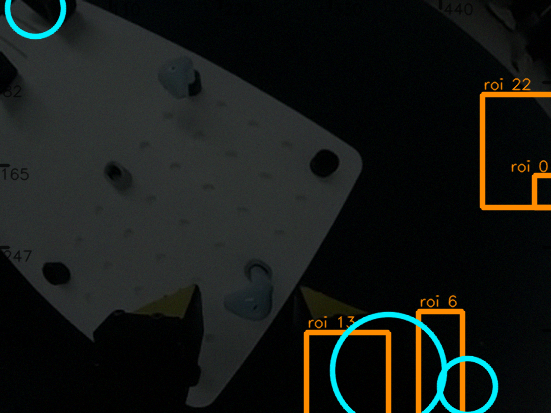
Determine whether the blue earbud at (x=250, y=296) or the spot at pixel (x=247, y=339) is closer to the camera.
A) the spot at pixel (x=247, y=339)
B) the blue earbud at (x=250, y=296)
B)
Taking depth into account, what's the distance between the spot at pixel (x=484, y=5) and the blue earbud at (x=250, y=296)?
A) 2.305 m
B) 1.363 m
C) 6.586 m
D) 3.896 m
A)
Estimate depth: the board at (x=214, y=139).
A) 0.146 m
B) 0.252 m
A)
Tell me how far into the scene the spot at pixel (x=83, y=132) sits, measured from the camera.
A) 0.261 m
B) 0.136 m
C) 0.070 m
B)
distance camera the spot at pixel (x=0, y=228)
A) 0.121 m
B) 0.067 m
A)
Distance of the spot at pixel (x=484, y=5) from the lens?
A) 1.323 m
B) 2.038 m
A)
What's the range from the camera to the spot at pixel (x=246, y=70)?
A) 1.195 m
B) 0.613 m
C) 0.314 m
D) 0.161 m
D)
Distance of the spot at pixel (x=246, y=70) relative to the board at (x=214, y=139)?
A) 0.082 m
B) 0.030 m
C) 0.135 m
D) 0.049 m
D)
